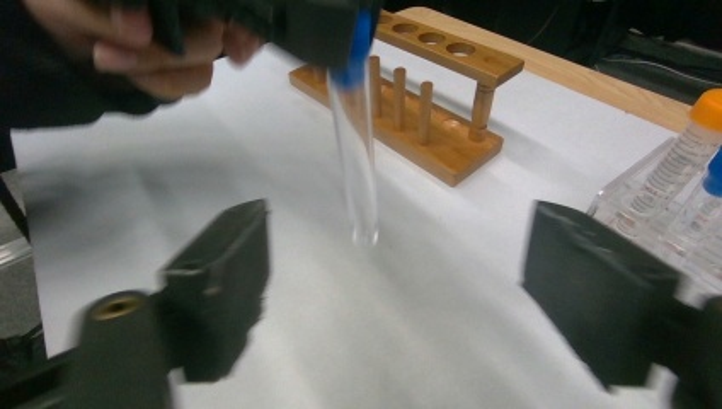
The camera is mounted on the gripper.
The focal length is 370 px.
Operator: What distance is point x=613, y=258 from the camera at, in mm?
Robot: 71
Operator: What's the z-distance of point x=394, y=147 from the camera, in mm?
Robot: 337
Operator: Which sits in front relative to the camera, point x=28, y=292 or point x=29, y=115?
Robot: point x=29, y=115
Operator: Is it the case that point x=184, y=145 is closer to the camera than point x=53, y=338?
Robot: No.
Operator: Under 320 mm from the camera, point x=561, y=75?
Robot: No.
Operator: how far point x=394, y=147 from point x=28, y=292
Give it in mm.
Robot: 1199
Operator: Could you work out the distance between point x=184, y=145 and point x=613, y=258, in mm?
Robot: 371
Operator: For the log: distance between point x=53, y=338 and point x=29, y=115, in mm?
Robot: 137
